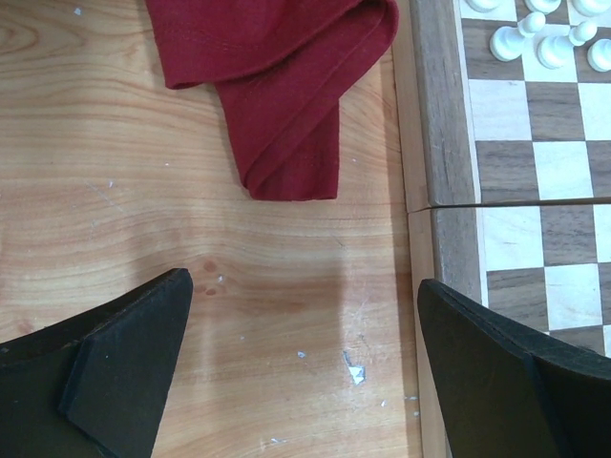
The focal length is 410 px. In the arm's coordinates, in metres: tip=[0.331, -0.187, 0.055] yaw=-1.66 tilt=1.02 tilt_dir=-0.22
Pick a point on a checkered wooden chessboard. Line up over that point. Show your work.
Checkered wooden chessboard: pixel (582, 133)
Where the gripper would land: (284, 284)
Gap right in the picture ≈ 0.141 m
Gap up in the picture ≈ 0.076 m
Picture right, in the arm's axes = (cos(yaw), sin(yaw)) = (cos(-1.66), sin(-1.66)) = (-0.089, -0.996)
Picture up, in the arm's axes = (-sin(yaw), cos(yaw)) = (0.996, -0.089)
Move = gap right · picture right + gap up · picture up = 0.141 · (-0.089, -0.996) + 0.076 · (0.996, -0.089) = (0.063, -0.147) m
Goal = tip + move = (0.331, -0.187) + (0.063, -0.147) = (0.394, -0.334) m
Length of the move = √(0.063² + (-0.147)²) = 0.160 m
Already lined up (within 0.02 m)? 0.160 ≥ 0.02, so no
